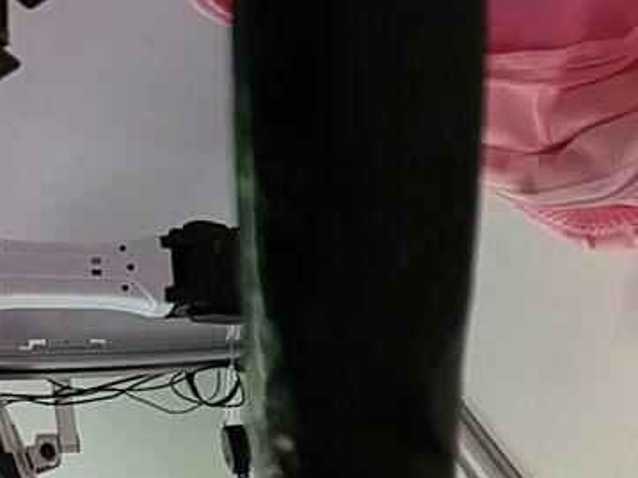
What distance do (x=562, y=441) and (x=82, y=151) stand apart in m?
0.578

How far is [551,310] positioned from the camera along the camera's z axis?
321mm

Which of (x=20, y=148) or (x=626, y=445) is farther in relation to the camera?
(x=20, y=148)

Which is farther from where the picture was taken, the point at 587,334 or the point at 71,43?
the point at 71,43

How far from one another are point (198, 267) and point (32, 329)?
1.205 ft

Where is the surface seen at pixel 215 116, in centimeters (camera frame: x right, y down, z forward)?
(-12.1, -14.1, 69.9)

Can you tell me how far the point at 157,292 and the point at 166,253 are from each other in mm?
35

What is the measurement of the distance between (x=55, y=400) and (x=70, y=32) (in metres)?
0.527

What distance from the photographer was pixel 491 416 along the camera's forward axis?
37.4 cm

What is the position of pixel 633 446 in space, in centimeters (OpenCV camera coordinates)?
(15.3, 10.7, 26.5)

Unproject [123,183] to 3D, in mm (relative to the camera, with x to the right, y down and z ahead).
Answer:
(-234, -62, 706)

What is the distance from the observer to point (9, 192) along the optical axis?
659mm

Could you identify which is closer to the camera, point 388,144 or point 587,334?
point 388,144

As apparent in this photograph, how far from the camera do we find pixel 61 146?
65.2 cm

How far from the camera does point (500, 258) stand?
0.362 metres

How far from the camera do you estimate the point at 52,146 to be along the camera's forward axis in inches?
25.55

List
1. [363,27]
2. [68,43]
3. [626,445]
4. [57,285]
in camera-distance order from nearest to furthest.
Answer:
[363,27], [626,445], [57,285], [68,43]

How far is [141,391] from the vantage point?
2.839ft

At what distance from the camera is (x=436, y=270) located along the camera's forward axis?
0.051m

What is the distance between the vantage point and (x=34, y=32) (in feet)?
1.886

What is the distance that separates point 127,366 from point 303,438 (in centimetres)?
84.3

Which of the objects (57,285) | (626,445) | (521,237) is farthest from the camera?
(57,285)

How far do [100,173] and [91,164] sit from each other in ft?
0.052
